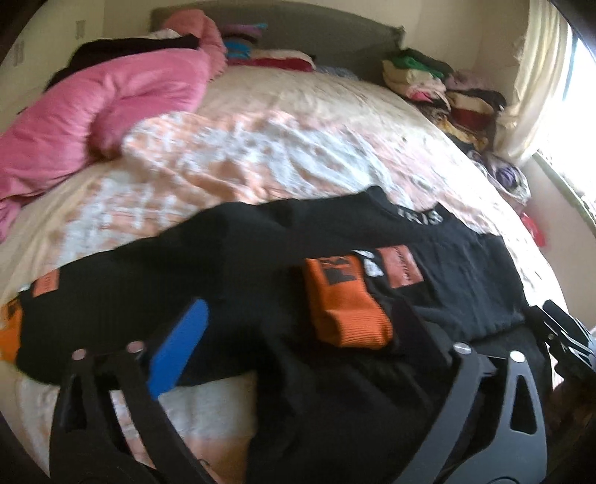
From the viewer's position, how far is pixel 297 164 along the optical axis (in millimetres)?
337

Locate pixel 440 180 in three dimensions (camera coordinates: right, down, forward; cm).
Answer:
(31.7, -12.6, 42.5)

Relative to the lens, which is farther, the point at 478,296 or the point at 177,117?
the point at 177,117

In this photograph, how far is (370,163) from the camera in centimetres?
38.8

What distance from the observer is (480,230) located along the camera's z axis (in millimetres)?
327

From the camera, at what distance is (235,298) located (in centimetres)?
16.3

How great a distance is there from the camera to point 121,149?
286mm

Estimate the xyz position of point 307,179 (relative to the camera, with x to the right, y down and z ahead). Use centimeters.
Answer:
(1.4, -8.1, 31.4)

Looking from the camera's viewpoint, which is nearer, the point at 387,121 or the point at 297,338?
the point at 297,338

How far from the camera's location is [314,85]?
92.4 cm

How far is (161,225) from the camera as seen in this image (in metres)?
0.212

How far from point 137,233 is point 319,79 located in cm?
124.3

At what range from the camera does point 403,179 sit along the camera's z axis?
38.1cm

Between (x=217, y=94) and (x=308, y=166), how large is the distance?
0.538 m

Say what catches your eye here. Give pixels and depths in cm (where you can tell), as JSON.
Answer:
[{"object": "pink duvet", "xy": [93, 123]}, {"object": "small black sweater", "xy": [261, 268], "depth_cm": 18.3}]

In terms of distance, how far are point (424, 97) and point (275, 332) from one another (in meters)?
1.671

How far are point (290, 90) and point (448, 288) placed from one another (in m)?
0.843
